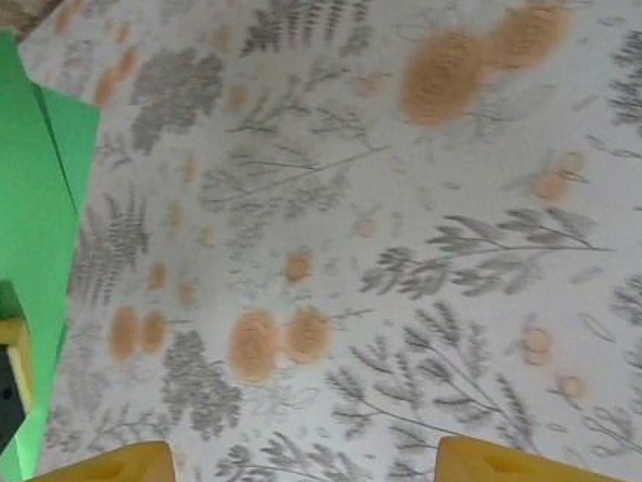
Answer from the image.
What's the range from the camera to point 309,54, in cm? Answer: About 34.0 cm from the camera.
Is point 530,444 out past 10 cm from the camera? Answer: yes
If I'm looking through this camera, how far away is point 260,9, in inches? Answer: That's 15.0 in.
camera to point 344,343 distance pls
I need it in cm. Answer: That's 28.3 cm.
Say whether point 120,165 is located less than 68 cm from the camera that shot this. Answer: yes
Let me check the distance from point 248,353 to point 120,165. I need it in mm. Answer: I get 233 mm.
